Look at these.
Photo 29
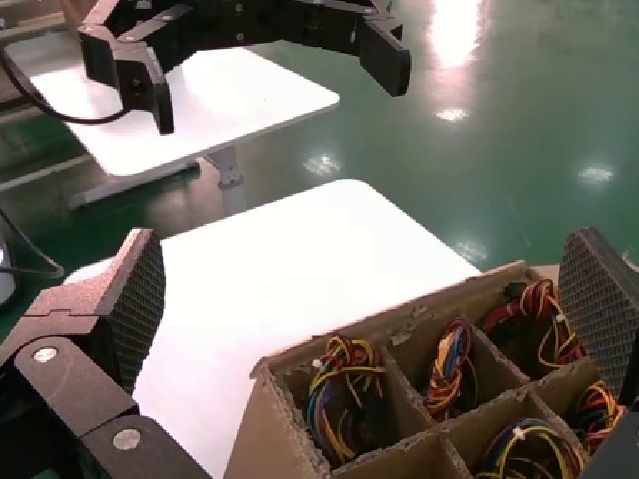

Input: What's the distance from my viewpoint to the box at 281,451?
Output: Approximately 431 mm.
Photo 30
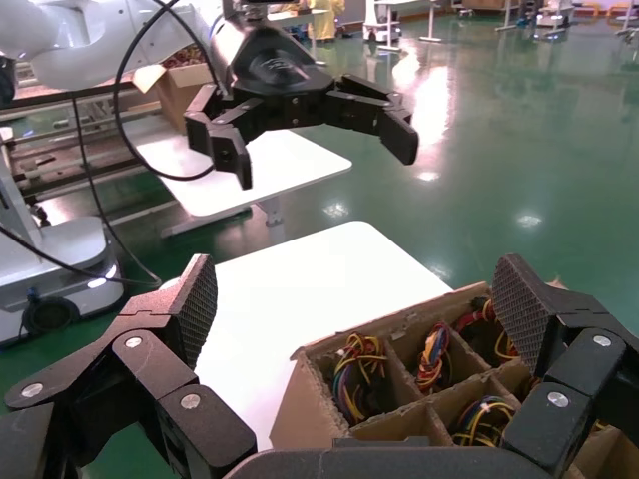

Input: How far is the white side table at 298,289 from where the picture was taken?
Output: Approximately 944 mm.
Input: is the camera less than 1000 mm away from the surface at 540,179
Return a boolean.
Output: False
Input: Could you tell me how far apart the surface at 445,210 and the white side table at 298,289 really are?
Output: Approximately 1744 mm.
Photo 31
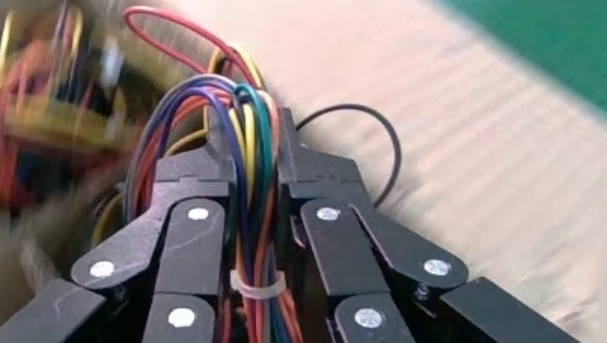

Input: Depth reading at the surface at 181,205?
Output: Approximately 119 mm.
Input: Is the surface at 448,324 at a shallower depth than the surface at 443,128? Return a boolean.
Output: True
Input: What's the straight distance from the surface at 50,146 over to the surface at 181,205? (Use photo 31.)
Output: Approximately 90 mm.
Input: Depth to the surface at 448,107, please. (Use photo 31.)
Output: Approximately 247 mm.
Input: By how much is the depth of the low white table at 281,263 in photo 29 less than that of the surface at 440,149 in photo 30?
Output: 2227 mm.
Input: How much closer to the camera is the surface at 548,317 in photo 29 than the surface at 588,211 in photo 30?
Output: 1874 mm.
